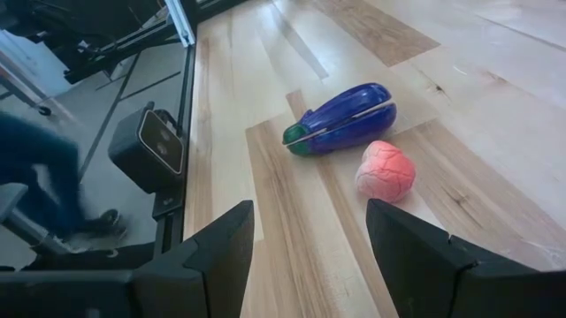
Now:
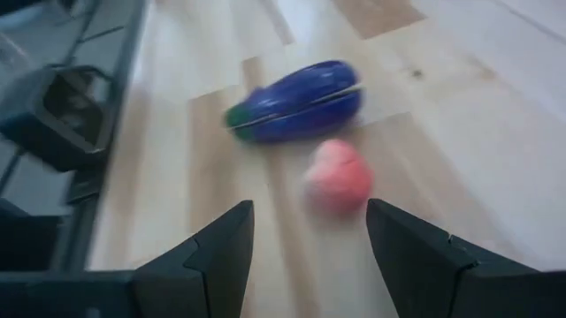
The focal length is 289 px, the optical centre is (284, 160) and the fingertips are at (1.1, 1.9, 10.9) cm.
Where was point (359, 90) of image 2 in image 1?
[391, 104]
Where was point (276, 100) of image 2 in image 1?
[323, 118]
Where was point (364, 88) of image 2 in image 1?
[394, 104]
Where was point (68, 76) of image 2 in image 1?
[156, 115]
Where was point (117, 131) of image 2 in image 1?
[189, 158]
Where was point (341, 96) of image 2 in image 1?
[378, 110]
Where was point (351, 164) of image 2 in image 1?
[397, 157]
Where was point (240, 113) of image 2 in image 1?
[294, 132]
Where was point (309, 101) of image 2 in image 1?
[352, 116]
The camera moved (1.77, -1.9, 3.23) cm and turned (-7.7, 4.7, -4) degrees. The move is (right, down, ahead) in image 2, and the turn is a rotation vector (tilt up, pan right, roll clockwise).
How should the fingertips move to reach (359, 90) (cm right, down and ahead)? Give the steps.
Same point in image 1: (391, 104)
Lens distortion: small
Corrected for the turn = (391, 104) rotated by (7.7, -4.7, 4) degrees = (373, 72)
Parallax in y = 72 - 90 = -18 px
Pixels from centre = 72 - 160 = -88 px
Depth = (focal length × move down - pixels from centre × move ahead) / parallax = (289 × (-1.9) - (-88) × 3.23) / (-18) = (-549.1 - (-284.24)) / (-18) = -264.86 / (-18) = 14.7 cm
Right of the camera = (x - centre x) × depth / focal length = (359 - 284) × 14.7 / 289 = 3.8 cm
Down from the camera = (y - centre y) × depth / focal length = (90 - 160) × 14.7 / 289 = -3.6 cm
Offset = (right, down, depth) - fingertips = (3.8, -3.6, 14.7) - (1.1, 1.9, 10.9) = (2.7, -5.5, 3.8) cm
Would closing now pinch that exact spot? no
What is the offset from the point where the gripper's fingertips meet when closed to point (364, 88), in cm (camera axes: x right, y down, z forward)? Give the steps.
Same point in image 1: (394, 104)
Lens distortion: small
Corrected for the turn = (394, 104) rotated by (7.7, -4.7, 4) degrees = (376, 72)
Parallax in y = 72 - 88 = -16 px
Pixels from centre = 72 - 160 = -88 px
Depth = (focal length × move down - pixels from centre × move ahead) / parallax = (289 × (-1.9) - (-88) × 3.23) / (-16) = (-549.1 - (-284.24)) / (-16) = -264.86 / (-16) = 16.6 cm
Right of the camera = (x - centre x) × depth / focal length = (364 - 284) × 16.6 / 289 = 4.6 cm
Down from the camera = (y - centre y) × depth / focal length = (88 - 160) × 16.6 / 289 = -4.1 cm
Offset = (right, down, depth) - fingertips = (4.6, -4.1, 16.6) - (1.1, 1.9, 10.9) = (3.5, -6.0, 5.7) cm
Would closing now pinch that exact spot? no
